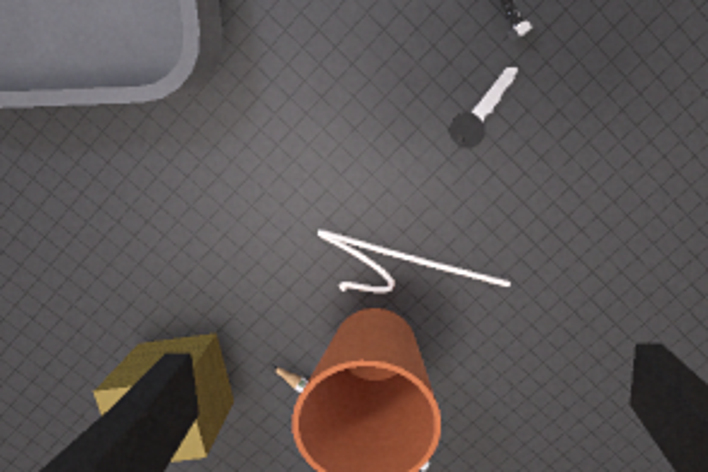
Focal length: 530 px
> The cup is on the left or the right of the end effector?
Left
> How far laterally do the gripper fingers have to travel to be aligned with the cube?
11.9 cm to the left
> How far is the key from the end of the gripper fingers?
19.4 cm
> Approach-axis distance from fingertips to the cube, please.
16.3 cm
